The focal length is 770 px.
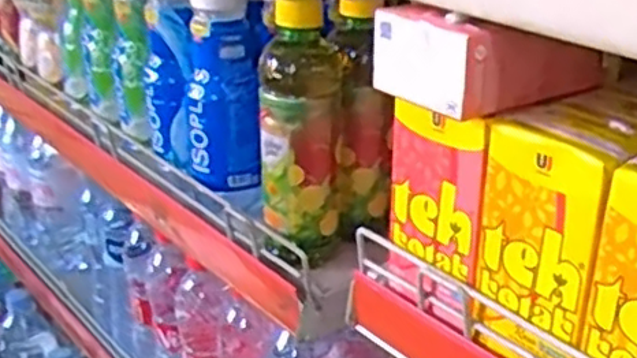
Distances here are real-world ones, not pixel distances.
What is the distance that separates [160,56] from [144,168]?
116mm

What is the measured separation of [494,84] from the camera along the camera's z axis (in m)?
0.352

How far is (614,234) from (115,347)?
821 millimetres

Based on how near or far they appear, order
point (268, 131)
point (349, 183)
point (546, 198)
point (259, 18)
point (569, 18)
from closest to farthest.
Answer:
point (569, 18)
point (546, 198)
point (268, 131)
point (349, 183)
point (259, 18)

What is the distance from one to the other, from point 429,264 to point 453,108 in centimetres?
10.2

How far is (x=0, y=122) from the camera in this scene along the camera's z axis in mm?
1268

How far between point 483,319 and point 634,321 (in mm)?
93

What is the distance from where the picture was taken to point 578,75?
0.394 m

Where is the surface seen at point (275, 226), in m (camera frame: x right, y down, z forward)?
(-0.029, 0.034, 0.558)

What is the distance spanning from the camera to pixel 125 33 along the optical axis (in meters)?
0.734

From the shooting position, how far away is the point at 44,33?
0.900m

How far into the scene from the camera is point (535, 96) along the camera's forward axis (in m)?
0.374

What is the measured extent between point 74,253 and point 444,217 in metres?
0.890

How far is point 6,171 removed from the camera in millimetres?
1221

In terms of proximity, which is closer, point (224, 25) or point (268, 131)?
point (268, 131)

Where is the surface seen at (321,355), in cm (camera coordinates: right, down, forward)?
(0.4, 15.5, 67.3)

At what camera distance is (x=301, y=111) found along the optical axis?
20.57 inches

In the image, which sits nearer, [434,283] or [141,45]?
[434,283]

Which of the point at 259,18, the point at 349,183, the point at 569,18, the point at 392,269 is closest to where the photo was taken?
the point at 569,18

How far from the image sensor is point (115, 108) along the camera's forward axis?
76.0 centimetres

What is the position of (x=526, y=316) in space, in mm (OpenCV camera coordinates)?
(103, 68, 367)

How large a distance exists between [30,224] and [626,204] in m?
1.093

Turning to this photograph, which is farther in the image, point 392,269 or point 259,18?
point 259,18
